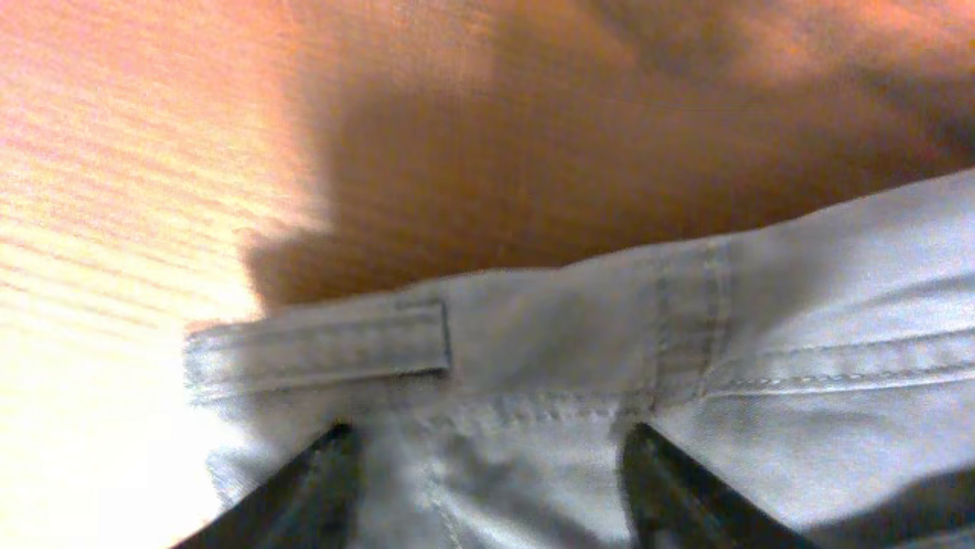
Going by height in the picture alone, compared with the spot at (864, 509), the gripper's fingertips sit higher.
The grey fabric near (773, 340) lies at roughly 10.2 cm from the camera.
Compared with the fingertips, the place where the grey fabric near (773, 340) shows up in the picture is higher.
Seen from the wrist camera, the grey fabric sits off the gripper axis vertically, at 1.5 cm up.
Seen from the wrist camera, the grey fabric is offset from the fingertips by 5.9 cm right.
